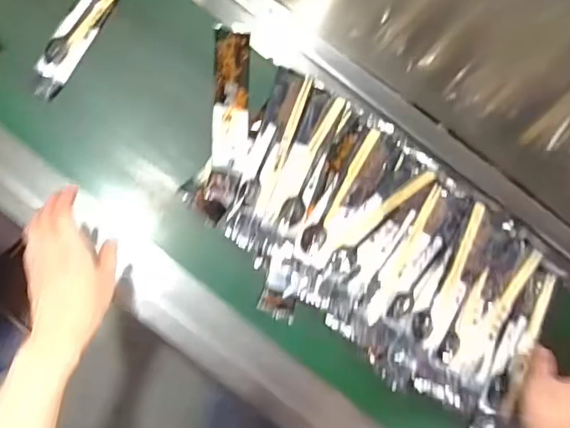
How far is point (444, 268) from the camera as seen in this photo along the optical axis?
0.699 m

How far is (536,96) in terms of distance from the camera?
2.484 feet

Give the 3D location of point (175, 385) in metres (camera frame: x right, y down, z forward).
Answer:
(-0.285, 0.440, 1.284)

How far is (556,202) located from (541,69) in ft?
0.623

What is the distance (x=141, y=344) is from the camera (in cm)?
126.1

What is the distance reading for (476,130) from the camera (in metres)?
0.787

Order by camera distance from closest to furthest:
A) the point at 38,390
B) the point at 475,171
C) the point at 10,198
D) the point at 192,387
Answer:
the point at 38,390
the point at 10,198
the point at 475,171
the point at 192,387

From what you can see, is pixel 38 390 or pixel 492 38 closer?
pixel 38 390

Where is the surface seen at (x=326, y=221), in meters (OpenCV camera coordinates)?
(0.049, 0.009, 0.663)

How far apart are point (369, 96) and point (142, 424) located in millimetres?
993

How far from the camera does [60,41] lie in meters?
0.640

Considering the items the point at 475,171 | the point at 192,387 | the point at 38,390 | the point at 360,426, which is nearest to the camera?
the point at 38,390

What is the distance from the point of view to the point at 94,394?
121.3 cm

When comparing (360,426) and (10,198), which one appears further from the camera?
(360,426)

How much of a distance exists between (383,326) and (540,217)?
0.894 feet

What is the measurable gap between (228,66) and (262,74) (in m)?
0.049

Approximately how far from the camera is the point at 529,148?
78.3cm

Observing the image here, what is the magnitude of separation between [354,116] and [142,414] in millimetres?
956

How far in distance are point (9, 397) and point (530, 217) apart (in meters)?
0.678

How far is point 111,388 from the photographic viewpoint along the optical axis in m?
1.231

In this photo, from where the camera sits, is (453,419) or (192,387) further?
(192,387)

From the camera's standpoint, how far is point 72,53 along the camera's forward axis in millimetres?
642

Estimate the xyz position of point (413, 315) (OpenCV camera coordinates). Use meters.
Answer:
(0.158, 0.129, 0.676)
